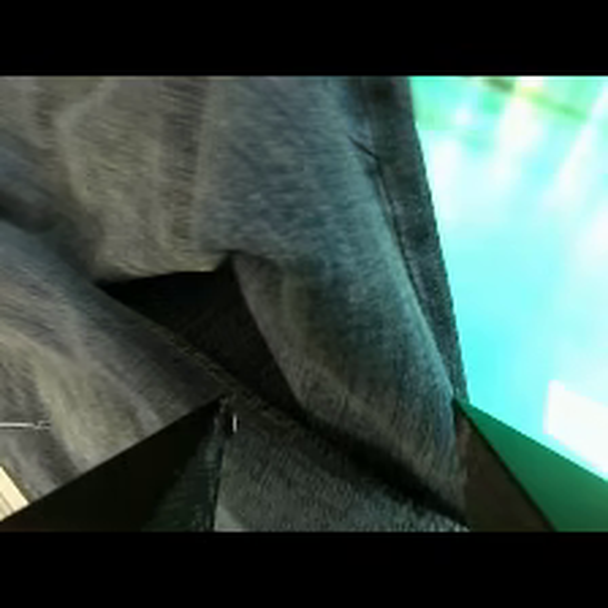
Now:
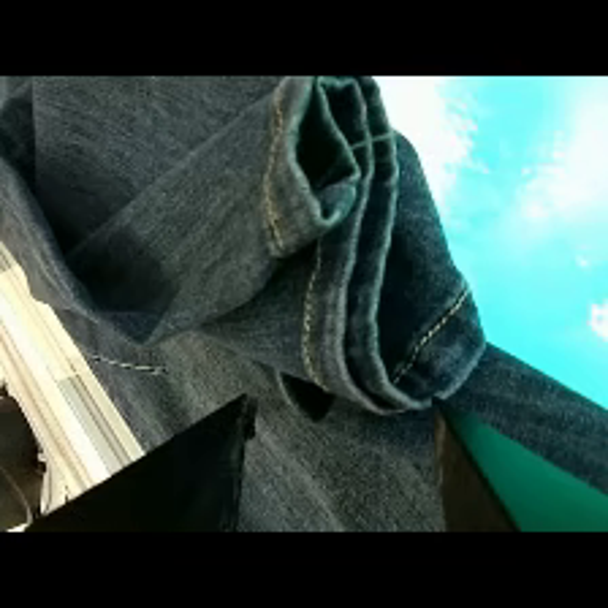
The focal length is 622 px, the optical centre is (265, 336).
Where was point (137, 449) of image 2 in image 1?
[22, 502]
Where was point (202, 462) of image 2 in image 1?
on the gripper
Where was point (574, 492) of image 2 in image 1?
on the gripper
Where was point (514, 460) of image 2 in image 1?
on the gripper
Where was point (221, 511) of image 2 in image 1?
on the gripper
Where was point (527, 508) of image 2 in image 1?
on the gripper
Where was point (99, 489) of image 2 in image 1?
on the gripper
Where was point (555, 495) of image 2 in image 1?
on the gripper
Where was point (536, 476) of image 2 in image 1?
on the gripper
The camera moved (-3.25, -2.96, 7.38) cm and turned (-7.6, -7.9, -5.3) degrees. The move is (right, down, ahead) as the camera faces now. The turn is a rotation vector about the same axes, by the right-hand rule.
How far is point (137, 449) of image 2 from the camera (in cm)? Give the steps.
Same point in image 1: (22, 502)
Lens distortion: small
Corrected for the turn = (22, 502) rotated by (7.6, 7.9, 5.3) degrees = (111, 393)
Disparity in y = 393 - 449 = -56 px
Pixels from centre = 393 - 336 = 57 px
Depth = (focal length × move down - pixels from centre × move ahead) / disparity = (622 × (-2.96) - 57 × 7.38) / (-56) = (-1841.12 - 420.66) / (-56) = -2261.78 / (-56) = 40.4 cm
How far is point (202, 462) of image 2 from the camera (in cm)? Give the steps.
Same point in image 1: it moves with the camera, so can't triangulate
Estimated depth ≈ 12.3 cm
